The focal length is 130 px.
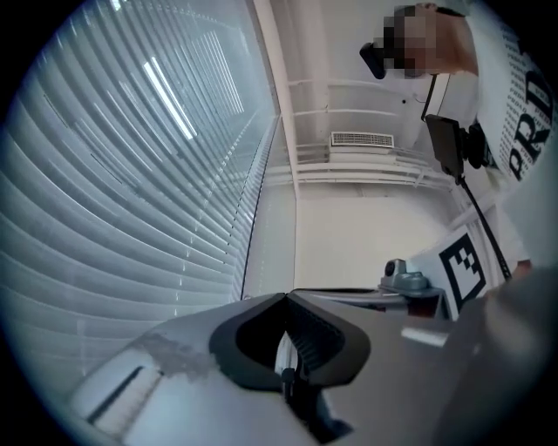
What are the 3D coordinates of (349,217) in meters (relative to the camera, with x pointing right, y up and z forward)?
(0.988, 0.098, 1.820)

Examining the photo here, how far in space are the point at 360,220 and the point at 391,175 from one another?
969 millimetres

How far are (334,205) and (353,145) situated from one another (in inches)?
36.04

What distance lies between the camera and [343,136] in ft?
4.809

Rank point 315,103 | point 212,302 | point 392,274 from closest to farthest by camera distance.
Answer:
point 392,274
point 212,302
point 315,103

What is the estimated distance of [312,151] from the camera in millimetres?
1842

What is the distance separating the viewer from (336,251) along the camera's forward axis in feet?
5.288

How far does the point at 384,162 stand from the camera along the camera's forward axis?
161.4 cm

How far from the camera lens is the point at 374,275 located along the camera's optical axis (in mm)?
1422

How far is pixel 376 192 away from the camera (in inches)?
78.85

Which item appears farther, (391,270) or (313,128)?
(313,128)

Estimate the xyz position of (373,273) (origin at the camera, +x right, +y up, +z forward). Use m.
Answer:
(1.172, -0.644, 1.432)

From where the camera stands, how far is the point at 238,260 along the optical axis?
0.312 meters

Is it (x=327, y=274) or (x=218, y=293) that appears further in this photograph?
(x=327, y=274)

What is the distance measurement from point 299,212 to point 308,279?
0.928 meters

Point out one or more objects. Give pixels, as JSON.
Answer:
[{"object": "blinds", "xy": [131, 192]}]

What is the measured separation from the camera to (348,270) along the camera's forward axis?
1495mm

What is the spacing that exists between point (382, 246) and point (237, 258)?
1.977 m
